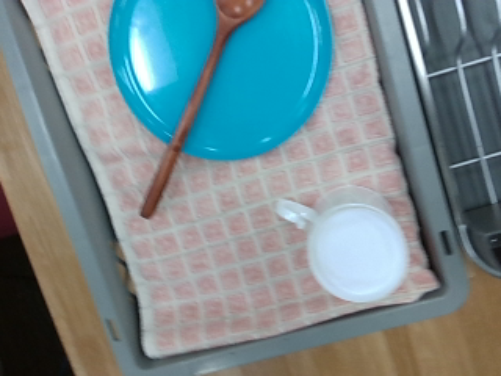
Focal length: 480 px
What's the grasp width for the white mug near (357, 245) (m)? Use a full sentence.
From the image, the width of the white mug near (357, 245) is estimated at 0.065m.
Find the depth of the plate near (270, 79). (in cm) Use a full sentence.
Looking through the camera, the plate near (270, 79) is about 38.6cm away.
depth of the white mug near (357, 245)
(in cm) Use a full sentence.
In camera coordinates, the white mug near (357, 245) has a depth of 33.0cm.
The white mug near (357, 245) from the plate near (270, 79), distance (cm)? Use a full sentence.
From the white mug near (357, 245) to the plate near (270, 79) it is 15.1cm.
